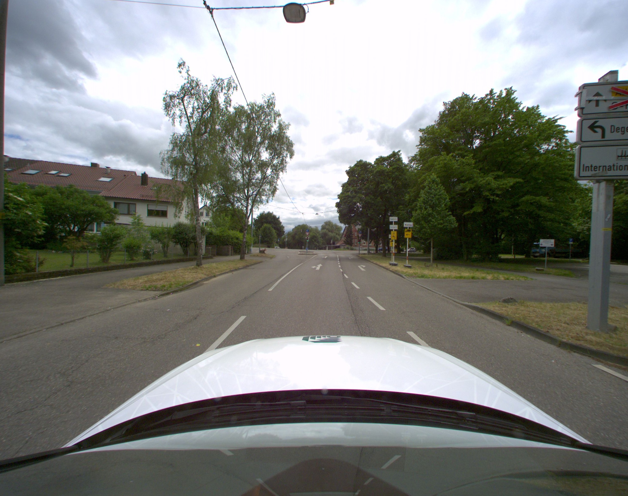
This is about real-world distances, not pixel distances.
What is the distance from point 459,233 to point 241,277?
84.3ft

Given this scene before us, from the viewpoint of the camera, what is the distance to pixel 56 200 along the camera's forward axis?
14.8 metres

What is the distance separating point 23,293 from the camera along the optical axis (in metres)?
6.83

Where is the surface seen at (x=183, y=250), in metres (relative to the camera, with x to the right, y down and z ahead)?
(-11.14, 0.34, 19.35)

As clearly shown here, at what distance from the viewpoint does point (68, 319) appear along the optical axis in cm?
501

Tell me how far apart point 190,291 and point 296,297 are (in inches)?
159

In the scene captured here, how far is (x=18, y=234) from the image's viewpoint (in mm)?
8099

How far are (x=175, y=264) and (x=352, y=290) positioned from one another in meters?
13.1

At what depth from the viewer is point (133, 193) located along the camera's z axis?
26360 mm

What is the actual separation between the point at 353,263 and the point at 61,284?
1797 cm

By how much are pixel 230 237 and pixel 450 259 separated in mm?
25753

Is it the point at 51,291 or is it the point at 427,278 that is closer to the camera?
the point at 51,291

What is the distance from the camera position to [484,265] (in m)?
20.7

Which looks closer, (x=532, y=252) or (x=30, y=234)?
(x=30, y=234)

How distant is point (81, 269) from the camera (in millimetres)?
10397

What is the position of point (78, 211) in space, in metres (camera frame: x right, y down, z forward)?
(-15.75, -2.29, 15.43)

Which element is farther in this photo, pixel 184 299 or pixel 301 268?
pixel 301 268

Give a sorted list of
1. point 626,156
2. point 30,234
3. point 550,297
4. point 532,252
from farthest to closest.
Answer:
point 532,252 > point 30,234 > point 550,297 > point 626,156

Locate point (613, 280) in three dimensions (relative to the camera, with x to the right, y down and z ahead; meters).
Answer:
(15.19, 1.70, 12.11)

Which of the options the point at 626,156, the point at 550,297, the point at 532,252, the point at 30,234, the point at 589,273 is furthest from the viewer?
the point at 532,252

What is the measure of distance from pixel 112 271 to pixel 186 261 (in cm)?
695

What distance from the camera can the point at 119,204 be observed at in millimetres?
25691

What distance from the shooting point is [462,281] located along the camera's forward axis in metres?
10.8
